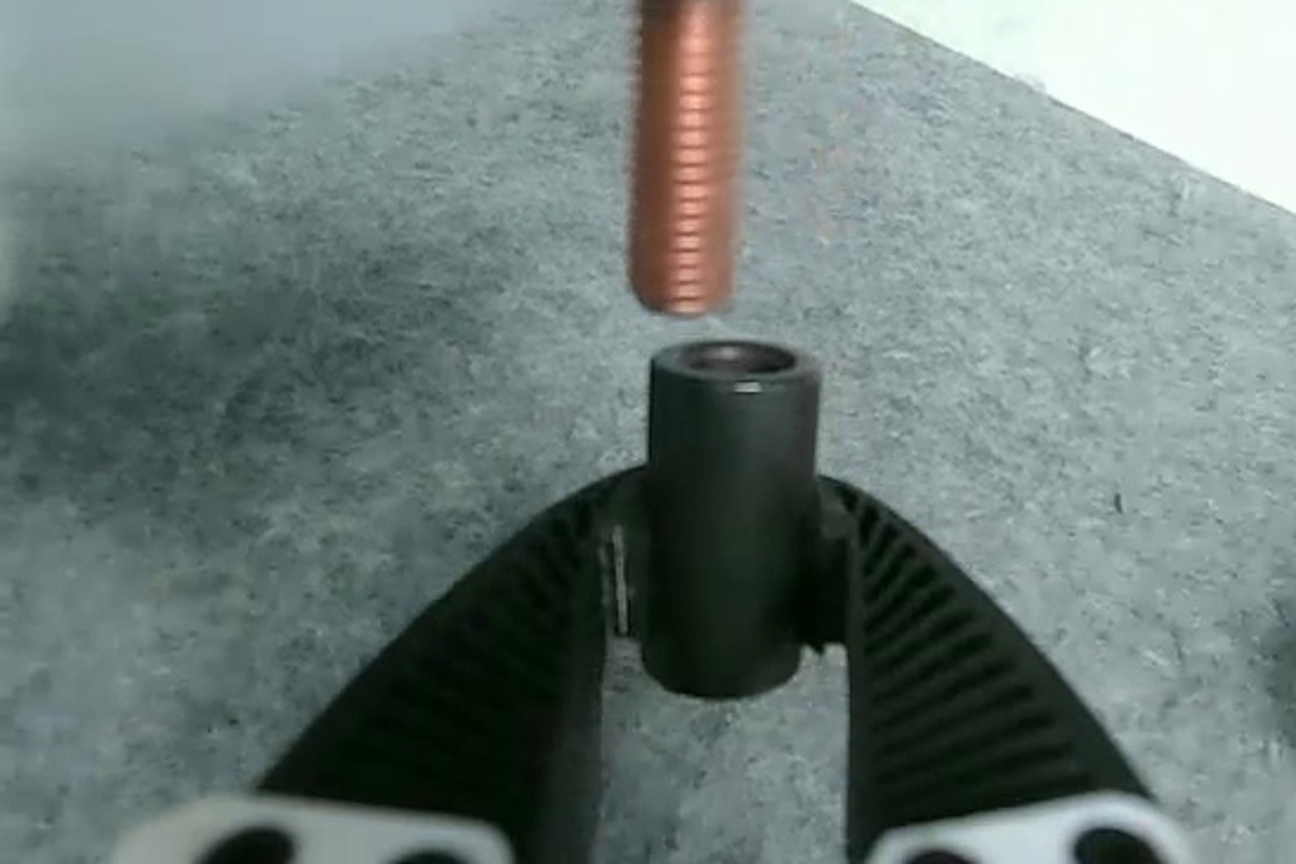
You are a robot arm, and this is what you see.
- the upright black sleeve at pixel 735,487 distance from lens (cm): 11.7
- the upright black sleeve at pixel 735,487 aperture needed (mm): 20
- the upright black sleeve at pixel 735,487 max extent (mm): 42
